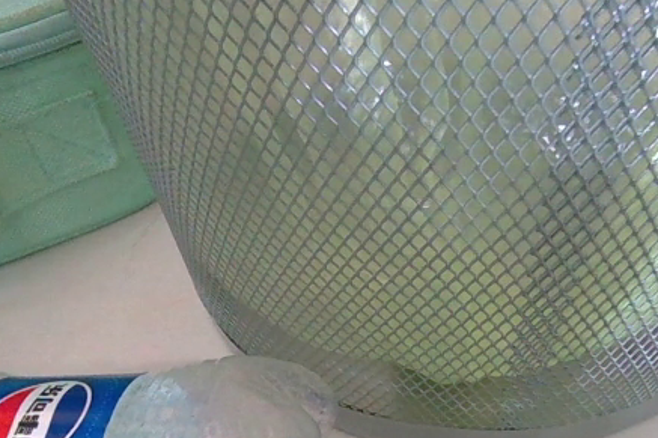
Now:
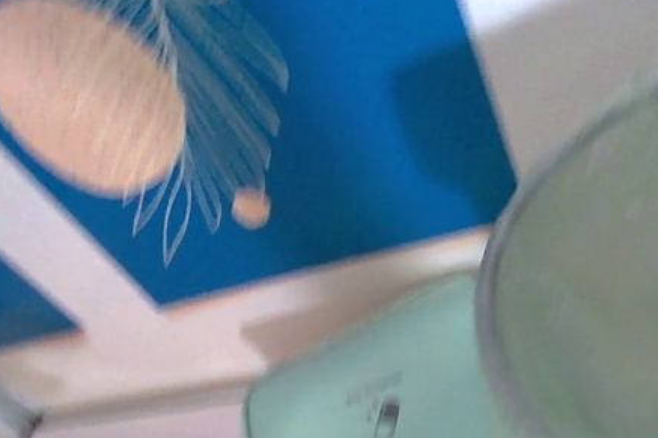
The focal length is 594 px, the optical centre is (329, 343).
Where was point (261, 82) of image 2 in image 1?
out of view
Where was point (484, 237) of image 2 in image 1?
out of view
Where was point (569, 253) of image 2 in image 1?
out of view
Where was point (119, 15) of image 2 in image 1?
out of view
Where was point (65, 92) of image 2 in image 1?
out of view
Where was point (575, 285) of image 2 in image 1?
out of view
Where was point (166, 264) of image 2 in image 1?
out of view
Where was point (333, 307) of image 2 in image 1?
out of view
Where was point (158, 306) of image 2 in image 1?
out of view
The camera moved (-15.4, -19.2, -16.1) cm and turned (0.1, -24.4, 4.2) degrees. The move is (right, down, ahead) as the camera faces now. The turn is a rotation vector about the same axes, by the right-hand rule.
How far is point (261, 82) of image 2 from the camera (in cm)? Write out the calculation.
Match in image 1: out of view, so can't triangulate
Depth by eye ~ 43.5 cm
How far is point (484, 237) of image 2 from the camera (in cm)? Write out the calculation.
Match in image 1: out of view, so can't triangulate
Depth by eye ~ 51.1 cm
